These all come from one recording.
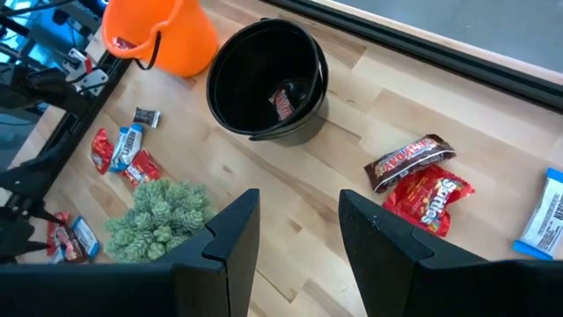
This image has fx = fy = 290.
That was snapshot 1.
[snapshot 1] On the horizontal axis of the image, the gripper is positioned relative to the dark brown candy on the left.
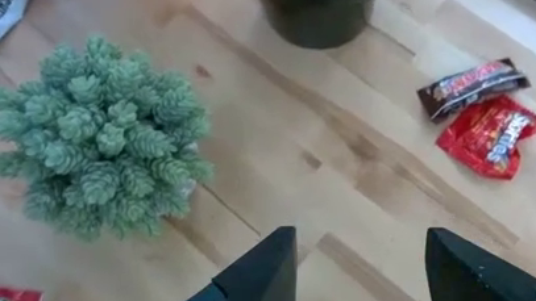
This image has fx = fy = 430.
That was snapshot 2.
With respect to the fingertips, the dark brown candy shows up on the right side of the frame.
